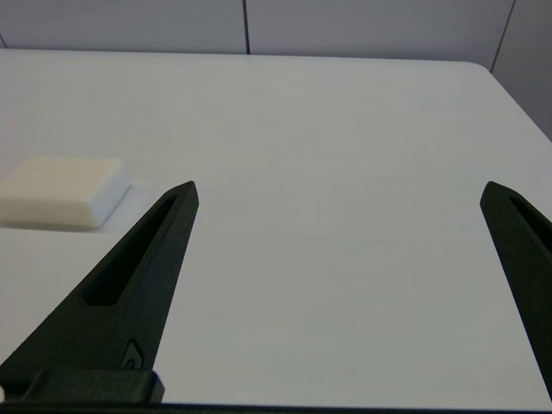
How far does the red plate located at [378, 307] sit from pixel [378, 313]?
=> This image doesn't seem to have a red plate in it.
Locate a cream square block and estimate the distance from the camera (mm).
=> [57, 190], 328 mm
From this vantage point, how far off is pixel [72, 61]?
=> 612 mm
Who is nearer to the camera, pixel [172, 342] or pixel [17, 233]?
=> Pixel [172, 342]
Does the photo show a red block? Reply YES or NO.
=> NO
